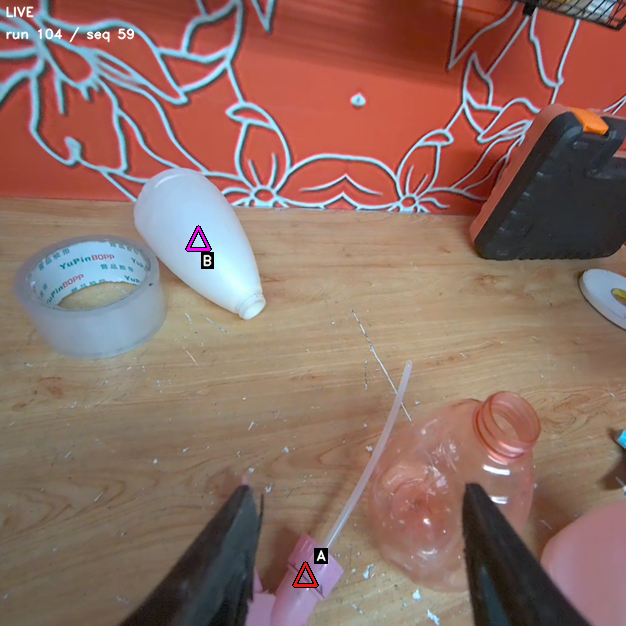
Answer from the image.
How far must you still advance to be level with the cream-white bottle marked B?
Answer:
21.3 centimeters.
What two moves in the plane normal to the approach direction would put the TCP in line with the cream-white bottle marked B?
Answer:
Left 13.2 centimeters, then up 0.4 centimeters.
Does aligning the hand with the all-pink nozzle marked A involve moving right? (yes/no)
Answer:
No.
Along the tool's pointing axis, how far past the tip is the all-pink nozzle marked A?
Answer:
4.4 centimeters.
